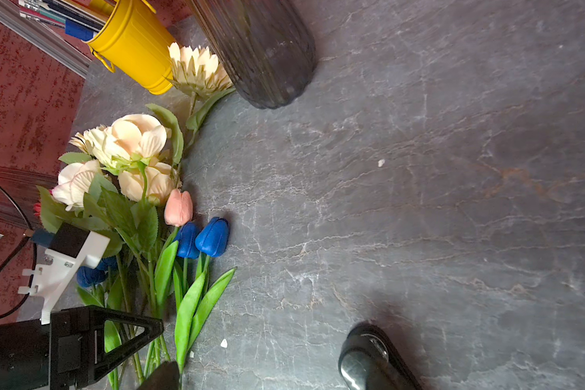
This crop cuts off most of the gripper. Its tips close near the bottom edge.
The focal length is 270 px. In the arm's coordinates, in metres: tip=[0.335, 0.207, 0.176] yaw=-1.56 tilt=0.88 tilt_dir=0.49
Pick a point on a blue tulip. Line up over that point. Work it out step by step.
Blue tulip: pixel (211, 240)
Where the gripper would land: (344, 347)
Error right in the image ≈ -0.148 m
Error up in the image ≈ 0.093 m
Image right, in the arm's axes = (cos(yaw), sin(yaw)) = (cos(-1.56), sin(-1.56)) = (0.011, -1.000)
Image up, in the arm's axes = (-sin(yaw), cos(yaw)) = (1.000, 0.011)
Move = error right × image right + error up × image up = -0.148 × (0.011, -1.000) + 0.093 × (1.000, 0.011) = (0.091, 0.149) m
Goal = tip + move = (0.335, 0.207) + (0.091, 0.149) = (0.426, 0.356) m
Length of the move = √(0.091² + 0.149²) = 0.175 m
Lined up to begin with (within 0.02 m)? 0.175 ≥ 0.02, so no
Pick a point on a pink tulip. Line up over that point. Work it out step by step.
Pink tulip: pixel (177, 214)
Where the gripper would land: (344, 347)
Error right in the image ≈ -0.206 m
Error up in the image ≈ 0.130 m
Image right, in the arm's axes = (cos(yaw), sin(yaw)) = (cos(-1.56), sin(-1.56)) = (0.011, -1.000)
Image up, in the arm's axes = (-sin(yaw), cos(yaw)) = (1.000, 0.011)
Move = error right × image right + error up × image up = -0.206 × (0.011, -1.000) + 0.130 × (1.000, 0.011) = (0.128, 0.207) m
Goal = tip + move = (0.335, 0.207) + (0.128, 0.207) = (0.463, 0.414) m
Length of the move = √(0.128² + 0.207²) = 0.243 m
Lined up to begin with (within 0.02 m)? 0.243 ≥ 0.02, so no
